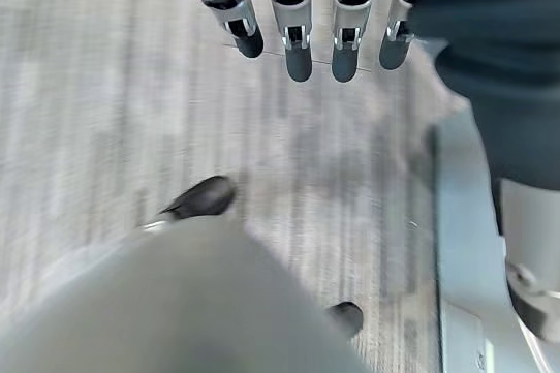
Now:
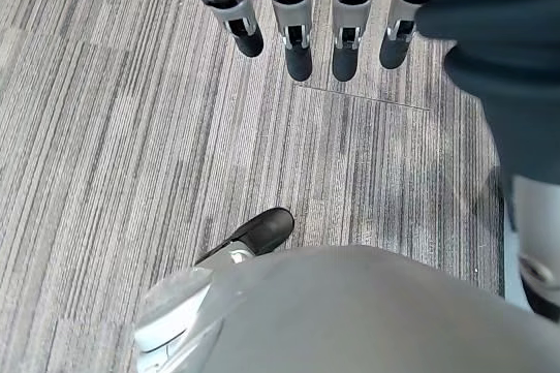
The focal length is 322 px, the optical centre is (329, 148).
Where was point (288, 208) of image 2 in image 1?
[228, 175]
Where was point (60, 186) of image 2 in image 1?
out of view
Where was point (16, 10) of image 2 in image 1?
out of view
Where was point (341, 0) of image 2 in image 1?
on the gripper
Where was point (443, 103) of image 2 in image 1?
hidden
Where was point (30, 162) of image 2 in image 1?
out of view
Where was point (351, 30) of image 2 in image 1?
on the gripper
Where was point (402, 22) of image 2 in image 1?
on the gripper
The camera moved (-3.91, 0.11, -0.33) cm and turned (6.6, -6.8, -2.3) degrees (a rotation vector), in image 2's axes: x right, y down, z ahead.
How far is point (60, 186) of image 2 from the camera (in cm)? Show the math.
Match in image 1: out of view, so can't triangulate
Estimated depth ≈ 48.7 cm
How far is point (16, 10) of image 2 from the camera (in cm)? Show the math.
Match in image 1: out of view, so can't triangulate
Estimated depth ≈ 52.6 cm
